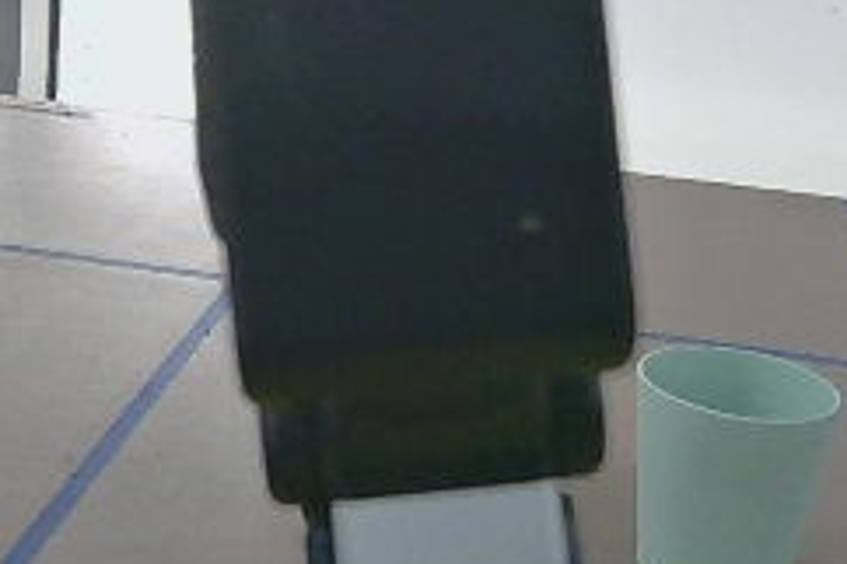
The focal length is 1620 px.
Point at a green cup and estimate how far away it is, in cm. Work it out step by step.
Location: (736, 425)
Edges: (638, 476), (817, 476)
Size in the image = 817 - 638 = 179 px
Real size ≈ 6.6 cm
Distance from the camera = focal length · real size / size in the image = 1620 · 6.6 / 179 = 59.7 cm
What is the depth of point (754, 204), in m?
1.24
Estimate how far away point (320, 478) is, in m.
0.11
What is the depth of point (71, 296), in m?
0.91
